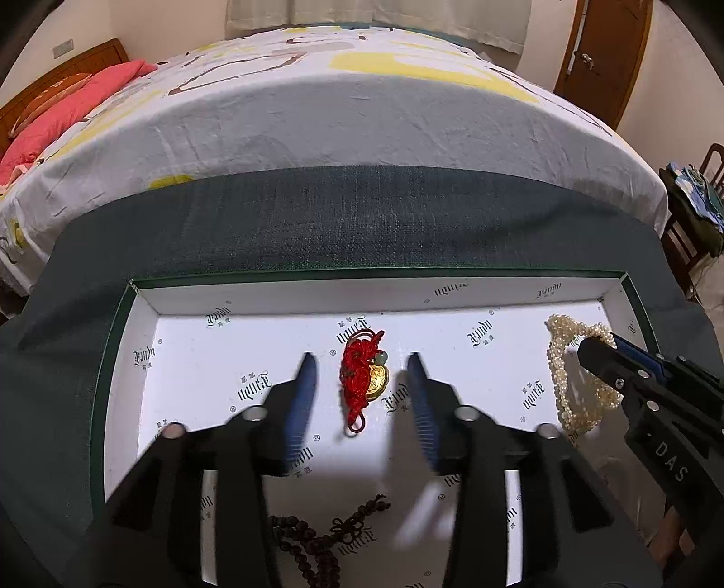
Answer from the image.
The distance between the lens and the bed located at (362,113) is 232 mm.
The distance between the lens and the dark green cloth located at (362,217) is 210 mm.
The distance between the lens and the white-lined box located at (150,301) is 128 mm.
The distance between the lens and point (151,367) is 124 mm.
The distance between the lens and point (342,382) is 122 mm.
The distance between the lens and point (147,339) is 127 mm.
